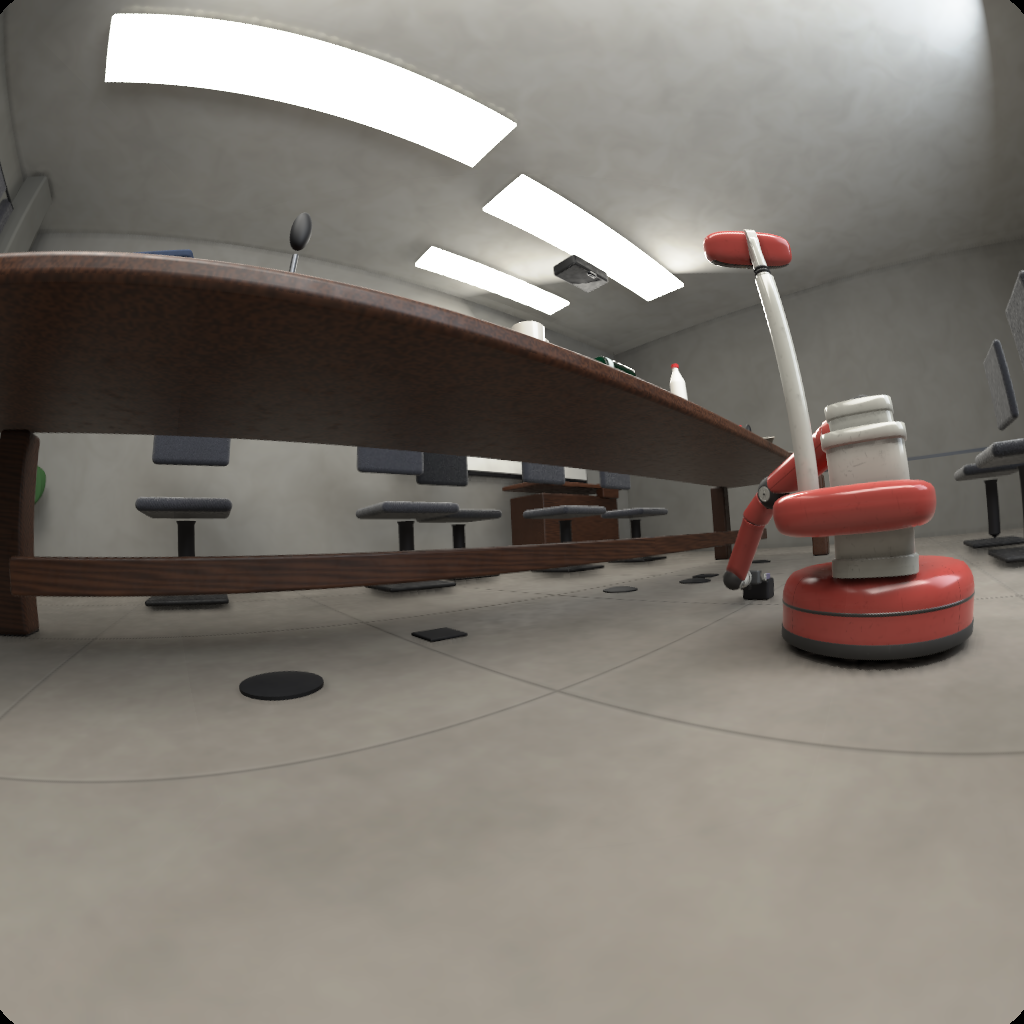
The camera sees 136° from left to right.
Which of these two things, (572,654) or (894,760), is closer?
(894,760)

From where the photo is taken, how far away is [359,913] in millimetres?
205

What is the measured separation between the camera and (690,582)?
7.007 feet

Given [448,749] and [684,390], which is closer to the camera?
[448,749]

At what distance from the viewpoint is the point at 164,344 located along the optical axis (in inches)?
23.93

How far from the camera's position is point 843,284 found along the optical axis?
12.295 ft

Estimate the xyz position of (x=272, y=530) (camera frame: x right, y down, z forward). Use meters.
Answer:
(-2.072, 0.160, 3.332)

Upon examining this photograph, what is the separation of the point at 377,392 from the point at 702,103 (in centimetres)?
325.6

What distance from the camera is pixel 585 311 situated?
5287mm

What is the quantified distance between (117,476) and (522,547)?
341.8cm

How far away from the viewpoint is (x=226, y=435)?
1.26 m

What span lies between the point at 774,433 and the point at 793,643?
5.02m

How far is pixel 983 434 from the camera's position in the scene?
8.458ft

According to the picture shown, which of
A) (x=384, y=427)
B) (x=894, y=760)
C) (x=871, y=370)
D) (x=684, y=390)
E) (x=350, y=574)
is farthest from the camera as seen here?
(x=871, y=370)

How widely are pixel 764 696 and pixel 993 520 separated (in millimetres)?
2846

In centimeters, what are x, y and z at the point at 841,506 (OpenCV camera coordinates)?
(53.9, -0.9, 56.1)

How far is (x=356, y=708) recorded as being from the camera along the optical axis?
65.1 centimetres

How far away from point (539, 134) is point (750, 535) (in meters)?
3.21

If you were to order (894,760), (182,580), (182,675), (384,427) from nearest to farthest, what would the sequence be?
(894,760), (182,675), (182,580), (384,427)

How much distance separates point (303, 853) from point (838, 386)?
230.82 inches

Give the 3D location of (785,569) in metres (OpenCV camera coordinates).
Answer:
(1.698, 0.357, 2.288)

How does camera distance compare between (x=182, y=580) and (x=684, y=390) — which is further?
(x=684, y=390)

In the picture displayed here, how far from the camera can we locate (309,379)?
0.92 m
